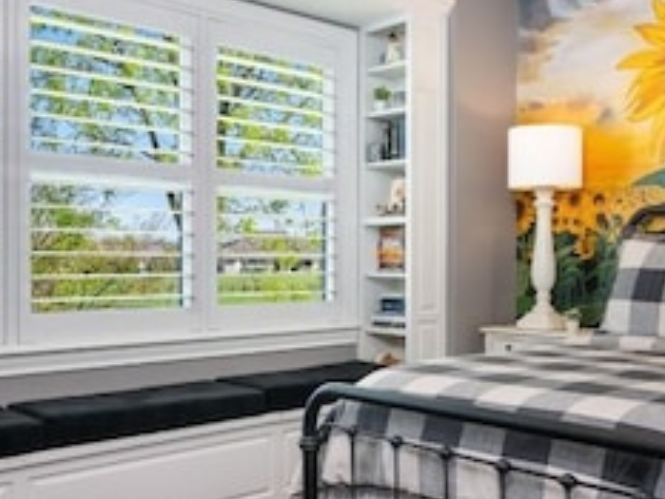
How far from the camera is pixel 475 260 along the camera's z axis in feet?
14.9

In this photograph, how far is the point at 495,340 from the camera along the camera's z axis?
4.20m

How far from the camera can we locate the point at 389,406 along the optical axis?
2.48m

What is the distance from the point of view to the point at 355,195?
471cm

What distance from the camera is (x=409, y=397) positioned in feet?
7.97

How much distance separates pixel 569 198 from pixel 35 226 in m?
2.64

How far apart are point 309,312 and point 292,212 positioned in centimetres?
54

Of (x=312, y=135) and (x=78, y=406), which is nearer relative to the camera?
(x=78, y=406)

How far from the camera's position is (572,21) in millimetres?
4437

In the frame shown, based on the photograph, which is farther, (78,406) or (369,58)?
(369,58)

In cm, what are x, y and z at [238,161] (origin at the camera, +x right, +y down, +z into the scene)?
(-45, -43, 422)

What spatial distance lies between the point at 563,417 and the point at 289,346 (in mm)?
2488

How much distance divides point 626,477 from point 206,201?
8.59ft

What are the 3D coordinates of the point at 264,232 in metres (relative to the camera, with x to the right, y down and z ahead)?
(-0.33, -0.08, 4.36)

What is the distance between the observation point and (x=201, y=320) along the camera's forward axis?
161 inches

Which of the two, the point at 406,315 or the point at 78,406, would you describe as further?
the point at 406,315

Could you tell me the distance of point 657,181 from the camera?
4031mm

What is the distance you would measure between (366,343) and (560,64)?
188 centimetres

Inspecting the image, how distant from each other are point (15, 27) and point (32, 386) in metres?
1.46

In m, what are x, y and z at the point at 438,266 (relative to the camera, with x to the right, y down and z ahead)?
(0.57, 0.09, 4.39)

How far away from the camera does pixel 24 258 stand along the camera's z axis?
3.57m
